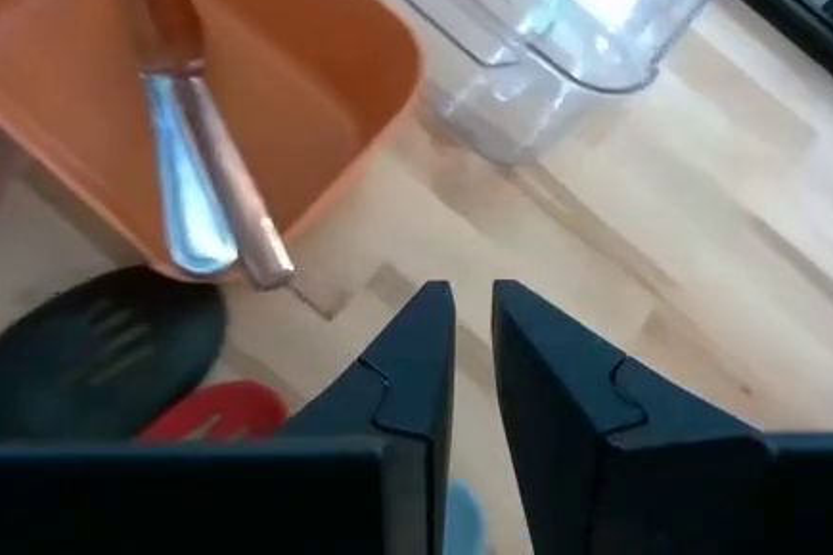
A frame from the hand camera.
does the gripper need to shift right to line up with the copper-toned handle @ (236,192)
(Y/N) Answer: N
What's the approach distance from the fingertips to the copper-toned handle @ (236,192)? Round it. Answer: 0.12 meters
